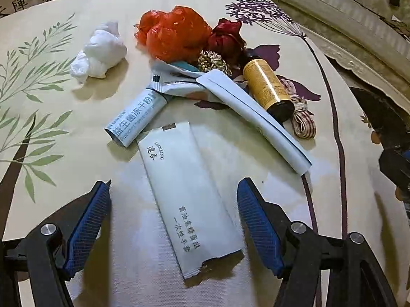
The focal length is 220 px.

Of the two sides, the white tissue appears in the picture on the left.
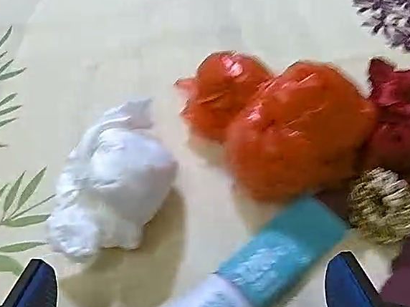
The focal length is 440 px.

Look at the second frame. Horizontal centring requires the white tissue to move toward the right.
